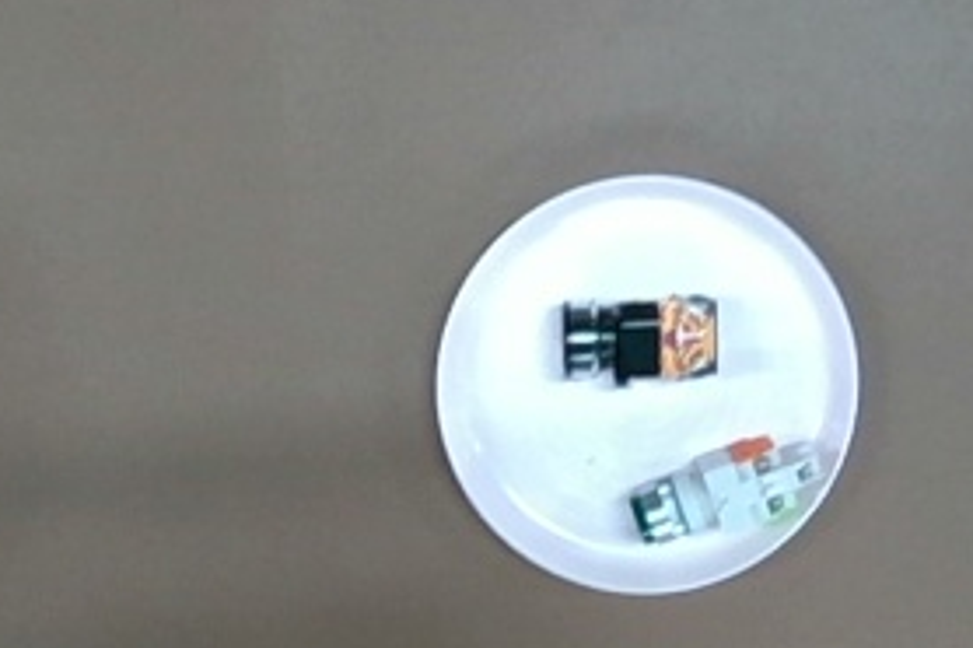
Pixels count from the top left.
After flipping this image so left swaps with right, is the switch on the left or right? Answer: left
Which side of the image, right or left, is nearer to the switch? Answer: right
